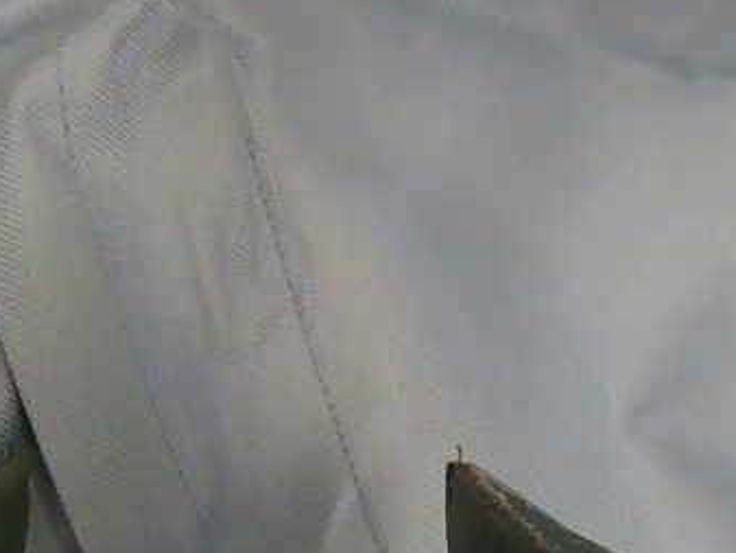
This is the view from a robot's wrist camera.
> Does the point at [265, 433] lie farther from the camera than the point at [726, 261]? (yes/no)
No.
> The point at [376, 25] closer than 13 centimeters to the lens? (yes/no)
No.
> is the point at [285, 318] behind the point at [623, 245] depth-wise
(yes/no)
No.
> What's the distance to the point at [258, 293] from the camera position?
17.0 centimeters.
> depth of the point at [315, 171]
18.2 centimeters.
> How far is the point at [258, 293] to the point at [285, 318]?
0.7 centimeters.
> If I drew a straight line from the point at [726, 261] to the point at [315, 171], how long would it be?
10.5 centimeters.
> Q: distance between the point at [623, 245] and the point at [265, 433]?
9.7 centimeters.
